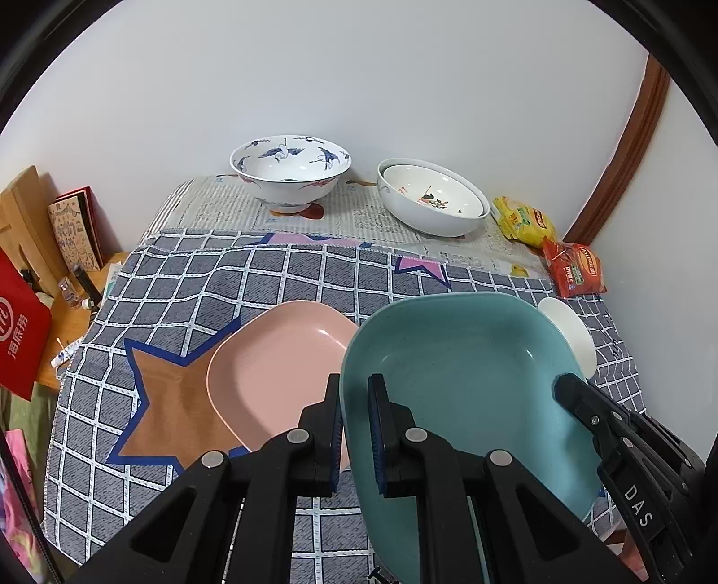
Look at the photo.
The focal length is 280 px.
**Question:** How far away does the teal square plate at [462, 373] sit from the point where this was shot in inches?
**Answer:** 5.6 inches.

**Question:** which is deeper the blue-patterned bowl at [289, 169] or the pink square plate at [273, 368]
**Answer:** The blue-patterned bowl.

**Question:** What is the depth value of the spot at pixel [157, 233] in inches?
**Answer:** The spot at pixel [157, 233] sits about 12.2 inches away.

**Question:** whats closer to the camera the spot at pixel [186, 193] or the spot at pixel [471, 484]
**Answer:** The spot at pixel [471, 484], by the look of it.

